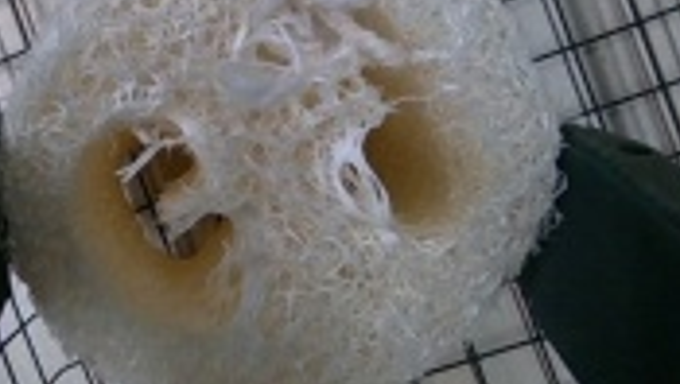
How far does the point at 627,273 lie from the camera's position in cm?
8.5

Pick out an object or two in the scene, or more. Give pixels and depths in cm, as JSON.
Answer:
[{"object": "loofah", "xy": [277, 137], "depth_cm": 7.5}]

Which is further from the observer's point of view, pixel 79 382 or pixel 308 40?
pixel 79 382

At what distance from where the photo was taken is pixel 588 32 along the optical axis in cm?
17.4

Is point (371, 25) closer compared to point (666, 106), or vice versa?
point (371, 25)

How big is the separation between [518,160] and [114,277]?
0.039 m

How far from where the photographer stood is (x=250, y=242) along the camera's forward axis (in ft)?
0.253

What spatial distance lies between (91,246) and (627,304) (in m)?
0.050

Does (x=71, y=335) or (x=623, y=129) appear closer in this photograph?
(x=71, y=335)

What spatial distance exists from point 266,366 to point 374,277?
0.043ft

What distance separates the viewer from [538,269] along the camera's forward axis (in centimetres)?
10.0

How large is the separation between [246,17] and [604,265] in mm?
43

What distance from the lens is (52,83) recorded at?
0.233 feet

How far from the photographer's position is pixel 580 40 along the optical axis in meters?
0.174

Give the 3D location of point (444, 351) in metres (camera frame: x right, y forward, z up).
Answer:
(0.009, 0.086, -0.015)

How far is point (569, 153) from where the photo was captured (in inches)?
3.62

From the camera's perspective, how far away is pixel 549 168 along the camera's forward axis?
87 millimetres

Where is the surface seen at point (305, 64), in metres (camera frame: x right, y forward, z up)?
(-0.003, 0.074, 0.011)
